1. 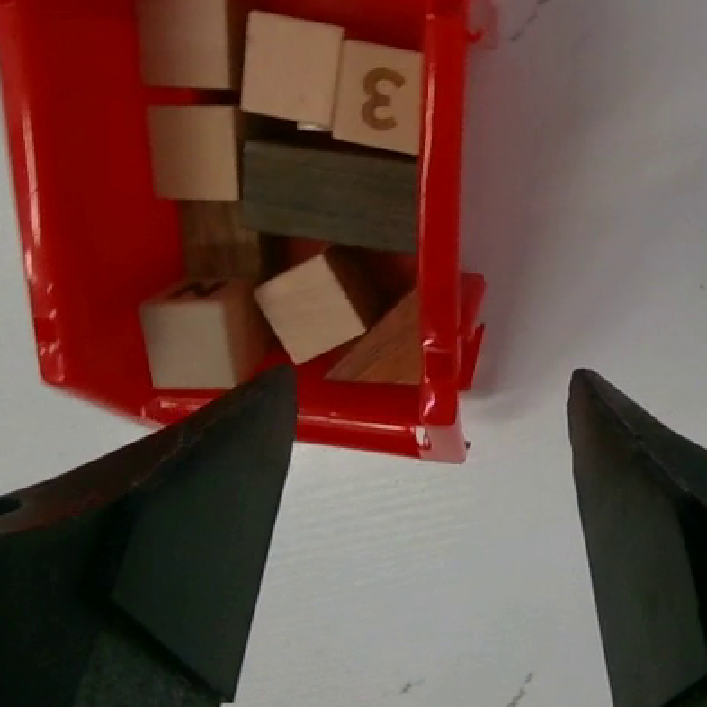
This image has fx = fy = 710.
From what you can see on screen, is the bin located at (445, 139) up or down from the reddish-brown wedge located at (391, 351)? Up
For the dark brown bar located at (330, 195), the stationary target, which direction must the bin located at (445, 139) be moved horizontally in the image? Left
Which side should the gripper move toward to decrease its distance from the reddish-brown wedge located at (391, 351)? Left
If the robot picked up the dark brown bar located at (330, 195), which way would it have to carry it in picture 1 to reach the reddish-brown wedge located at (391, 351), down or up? Down
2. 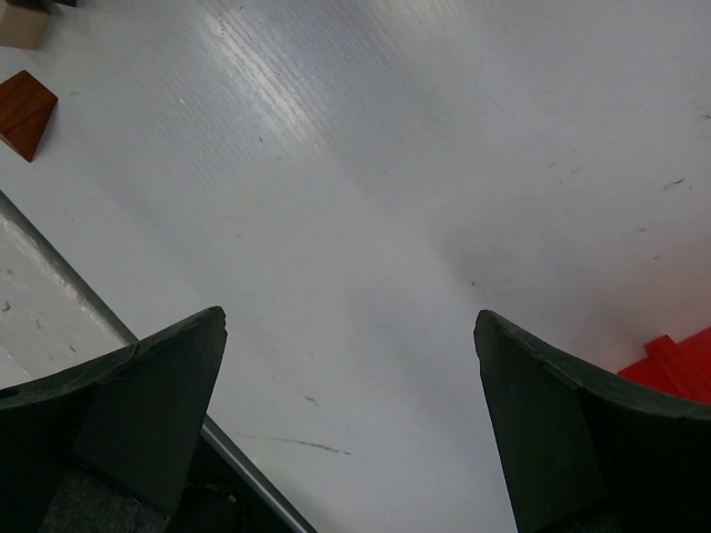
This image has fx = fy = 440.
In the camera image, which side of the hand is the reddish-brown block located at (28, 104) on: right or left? Left
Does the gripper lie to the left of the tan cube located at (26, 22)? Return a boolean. False
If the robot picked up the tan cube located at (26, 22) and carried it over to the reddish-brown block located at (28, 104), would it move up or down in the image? Down
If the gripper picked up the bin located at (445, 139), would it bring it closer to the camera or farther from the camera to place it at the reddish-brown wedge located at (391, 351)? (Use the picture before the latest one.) Farther
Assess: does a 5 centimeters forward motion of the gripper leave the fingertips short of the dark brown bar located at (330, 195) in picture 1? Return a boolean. True
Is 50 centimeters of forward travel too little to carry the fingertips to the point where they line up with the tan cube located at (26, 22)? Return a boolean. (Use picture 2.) False
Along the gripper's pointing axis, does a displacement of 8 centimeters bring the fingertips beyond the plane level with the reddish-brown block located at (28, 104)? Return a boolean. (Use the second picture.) False
